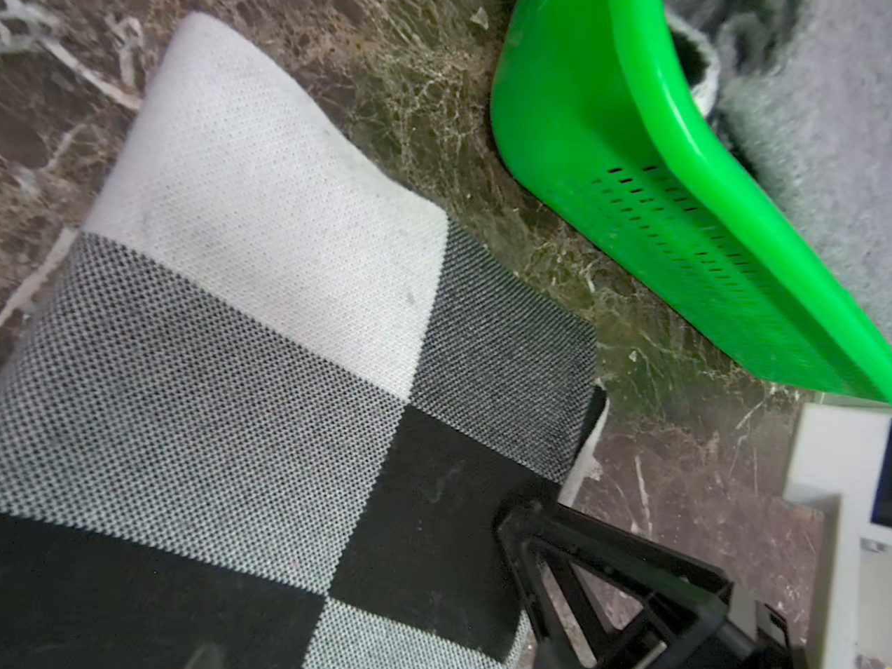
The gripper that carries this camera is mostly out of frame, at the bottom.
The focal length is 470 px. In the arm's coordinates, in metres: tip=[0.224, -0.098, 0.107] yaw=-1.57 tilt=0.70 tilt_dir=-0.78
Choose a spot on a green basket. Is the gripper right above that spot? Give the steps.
Green basket: pixel (607, 142)
Spot straight below the gripper: (260, 559)
Offset right in the image: about 0.116 m
Offset up in the image: about 0.142 m
Image right, in the arm's axes = (cos(yaw), sin(yaw)) = (cos(-1.57), sin(-1.57)) = (0.001, -1.000)
Image up, in the arm's axes = (-sin(yaw), cos(yaw)) = (1.000, 0.001)
Move = offset right * image right + offset up * image up = 0.116 * (0.001, -1.000) + 0.142 * (1.000, 0.001) = (0.142, -0.116) m
Goal = tip + move = (0.224, -0.098) + (0.142, -0.116) = (0.366, -0.214) m
Distance to move = sqrt(0.142^2 + (-0.116)^2) = 0.183 m
Lined up (within 0.02 m)? 0.183 >= 0.02, so no
